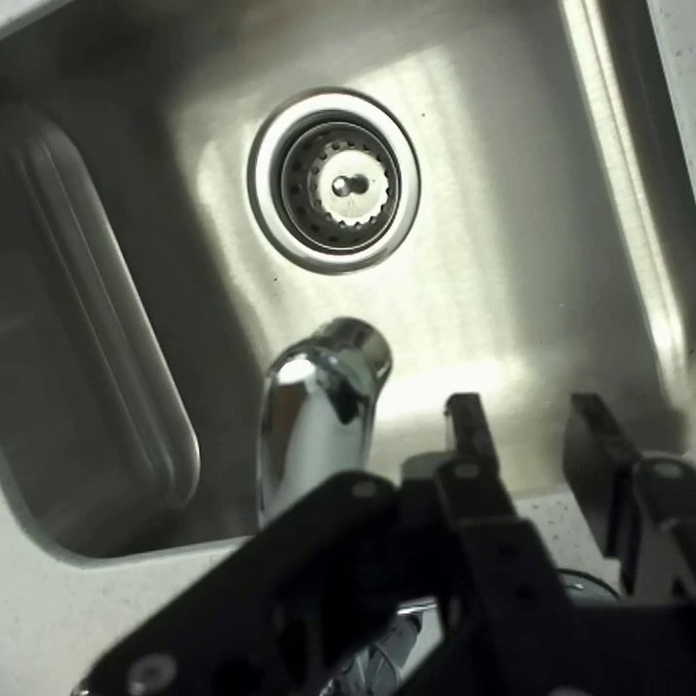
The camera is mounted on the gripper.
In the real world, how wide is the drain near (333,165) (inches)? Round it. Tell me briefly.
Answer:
5 in
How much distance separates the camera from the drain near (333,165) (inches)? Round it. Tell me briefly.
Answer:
Roughly 19 in.
